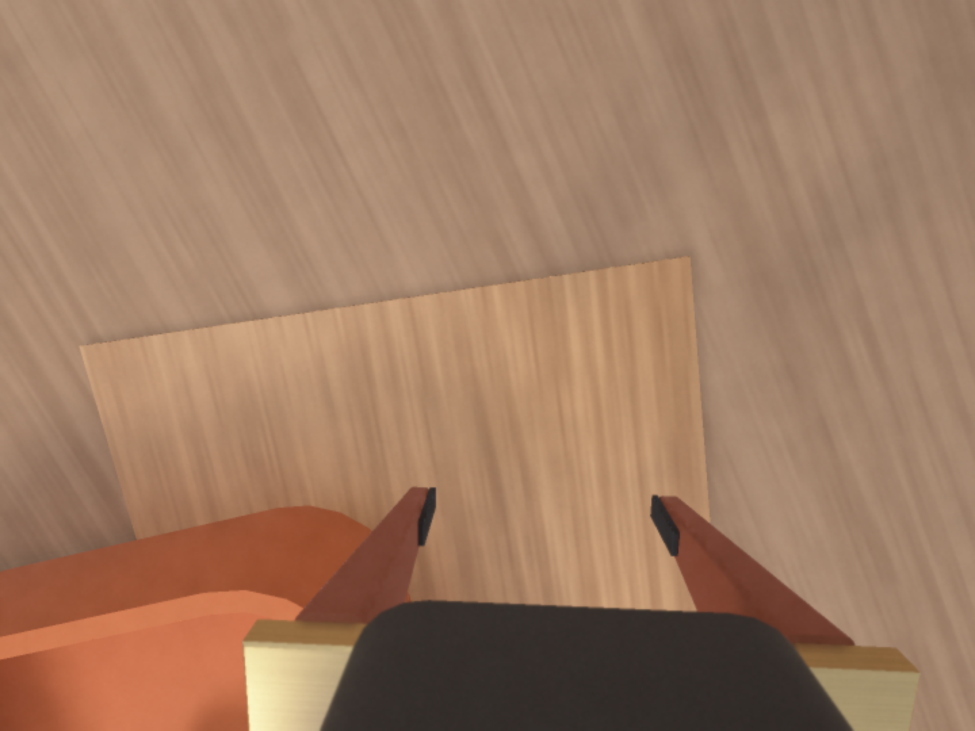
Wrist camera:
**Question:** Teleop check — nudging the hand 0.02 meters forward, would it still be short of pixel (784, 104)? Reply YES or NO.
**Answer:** YES

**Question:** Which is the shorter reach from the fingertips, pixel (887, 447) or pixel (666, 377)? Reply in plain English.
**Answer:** The closer one is pixel (666, 377).

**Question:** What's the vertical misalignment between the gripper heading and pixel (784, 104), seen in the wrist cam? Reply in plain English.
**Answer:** It's 0.109 meters up.

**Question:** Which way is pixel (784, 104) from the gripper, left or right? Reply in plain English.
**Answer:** Right, as far as I can tell.

